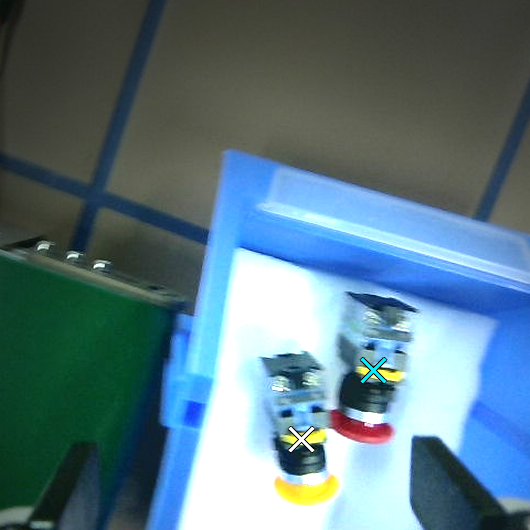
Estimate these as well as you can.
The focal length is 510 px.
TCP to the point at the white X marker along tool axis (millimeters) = 107
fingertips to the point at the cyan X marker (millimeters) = 143
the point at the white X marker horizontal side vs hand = right
